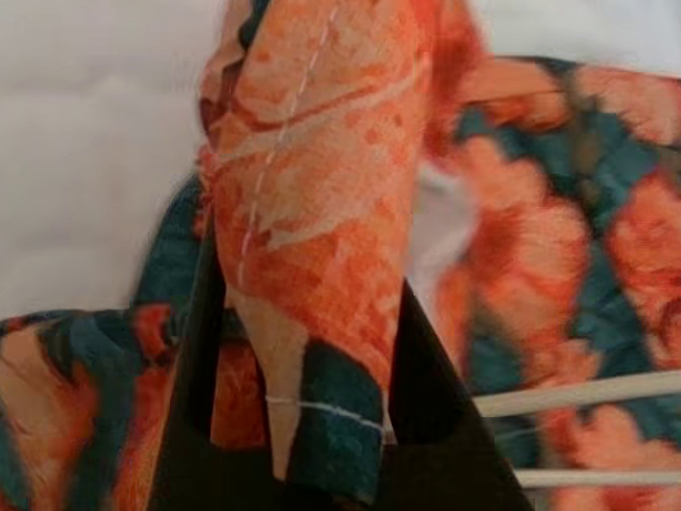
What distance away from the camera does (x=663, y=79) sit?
1.462 ft

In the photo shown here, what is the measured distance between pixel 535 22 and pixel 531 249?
119 millimetres

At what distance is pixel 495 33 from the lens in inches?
16.69

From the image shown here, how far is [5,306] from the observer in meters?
0.313

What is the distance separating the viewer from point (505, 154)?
1.347ft

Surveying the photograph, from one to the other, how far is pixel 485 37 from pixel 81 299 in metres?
0.236

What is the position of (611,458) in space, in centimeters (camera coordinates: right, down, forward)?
(12.2, 9.2, 40.3)

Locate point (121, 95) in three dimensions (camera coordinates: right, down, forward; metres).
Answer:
(-0.094, -0.069, 0.342)

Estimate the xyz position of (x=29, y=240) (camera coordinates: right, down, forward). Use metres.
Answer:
(-0.126, -0.006, 0.321)

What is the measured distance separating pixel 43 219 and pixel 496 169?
8.35 inches

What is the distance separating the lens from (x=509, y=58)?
419 millimetres

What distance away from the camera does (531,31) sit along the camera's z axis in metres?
0.432

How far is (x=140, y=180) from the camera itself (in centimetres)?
34.1

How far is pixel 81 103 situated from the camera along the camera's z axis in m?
0.336

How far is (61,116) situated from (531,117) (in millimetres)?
225

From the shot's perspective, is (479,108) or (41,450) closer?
(41,450)

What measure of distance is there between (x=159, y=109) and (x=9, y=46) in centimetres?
6.8

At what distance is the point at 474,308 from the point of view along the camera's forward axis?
0.388 metres
